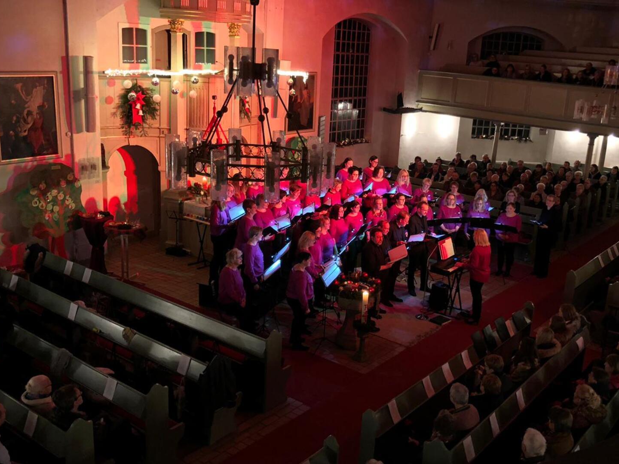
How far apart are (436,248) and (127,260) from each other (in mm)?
5751

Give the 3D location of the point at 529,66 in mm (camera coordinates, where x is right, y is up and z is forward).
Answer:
(6558, 4946, 19695)

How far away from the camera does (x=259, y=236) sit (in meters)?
10.2

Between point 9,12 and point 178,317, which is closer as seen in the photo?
point 178,317

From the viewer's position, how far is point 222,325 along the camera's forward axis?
8.41 metres

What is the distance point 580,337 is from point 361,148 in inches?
543

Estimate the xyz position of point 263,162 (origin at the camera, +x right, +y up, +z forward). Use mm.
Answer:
(-1087, 1642, 15961)

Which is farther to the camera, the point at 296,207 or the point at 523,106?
the point at 523,106

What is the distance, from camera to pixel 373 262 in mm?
11153

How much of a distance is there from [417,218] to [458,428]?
6842mm

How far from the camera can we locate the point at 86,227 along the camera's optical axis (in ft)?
40.2

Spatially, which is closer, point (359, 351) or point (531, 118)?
point (359, 351)

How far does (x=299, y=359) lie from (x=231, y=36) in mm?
7932

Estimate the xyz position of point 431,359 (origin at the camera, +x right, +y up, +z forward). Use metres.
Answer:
(1.82, -1.90, 9.94)

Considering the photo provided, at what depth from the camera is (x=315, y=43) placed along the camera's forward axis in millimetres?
17675

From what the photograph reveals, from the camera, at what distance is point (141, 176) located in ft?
50.3

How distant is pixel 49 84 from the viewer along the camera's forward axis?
39.5 feet

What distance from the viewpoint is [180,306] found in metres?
8.87

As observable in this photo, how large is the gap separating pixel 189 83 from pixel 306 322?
637cm

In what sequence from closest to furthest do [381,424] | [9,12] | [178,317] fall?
[381,424]
[178,317]
[9,12]

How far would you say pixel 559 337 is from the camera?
8.11 meters

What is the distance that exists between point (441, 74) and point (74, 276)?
1436cm

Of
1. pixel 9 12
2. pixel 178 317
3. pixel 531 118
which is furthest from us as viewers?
pixel 531 118
